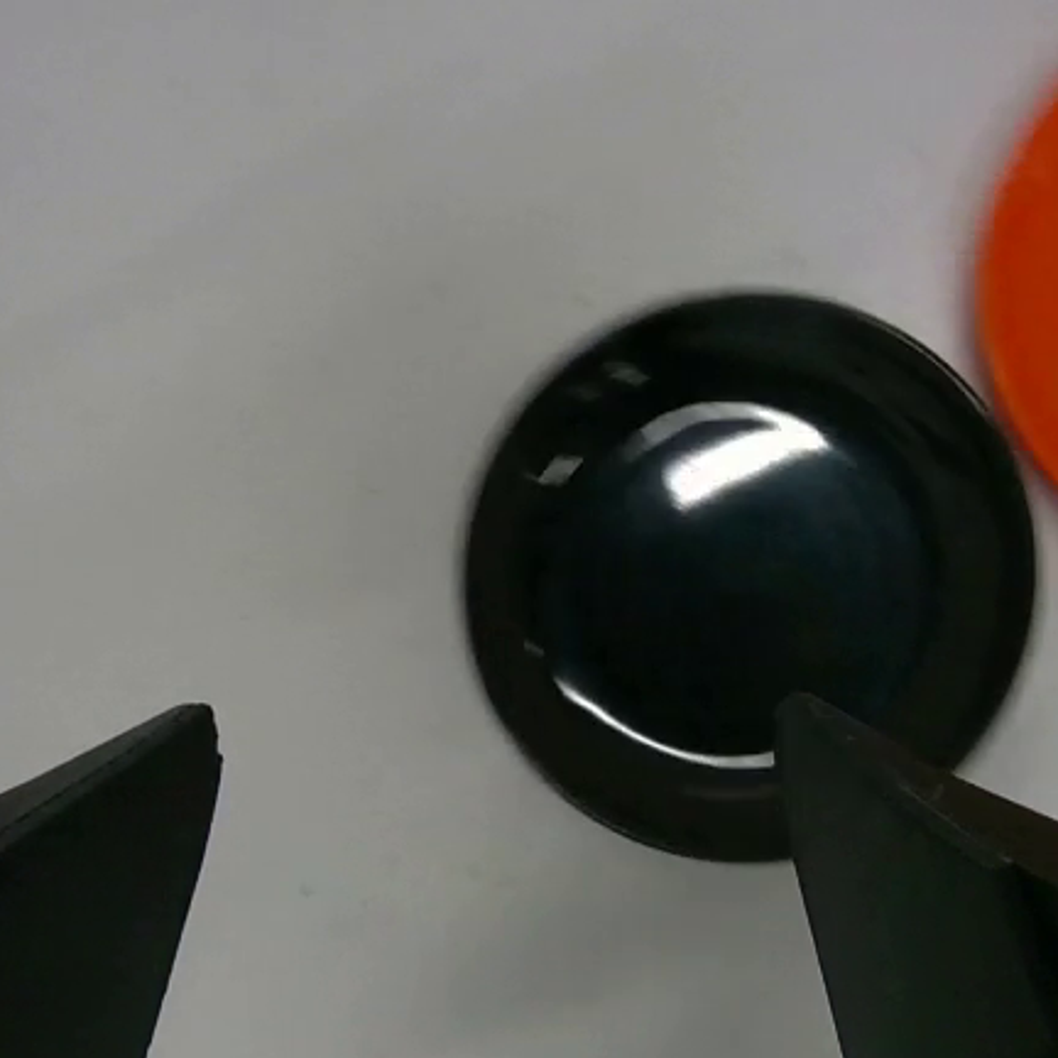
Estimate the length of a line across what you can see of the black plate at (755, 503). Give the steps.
Real span ≈ 14.8 cm
Edge pixels: (496, 704), (997, 431)
Apparent span = √((997 - 496)² + (704 - 431)²) = 571 px
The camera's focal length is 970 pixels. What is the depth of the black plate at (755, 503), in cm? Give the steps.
Distance from the camera = focal length · real span / apparent span = 970 · 14.8 / 571 = 25.1 cm
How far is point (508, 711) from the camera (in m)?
0.275
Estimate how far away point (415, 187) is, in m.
0.298
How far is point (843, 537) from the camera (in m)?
0.252
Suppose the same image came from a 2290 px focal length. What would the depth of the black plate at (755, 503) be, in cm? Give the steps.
Distance from the camera = focal length · real span / apparent span = 2290 · 14.8 / 571 = 59.4 cm
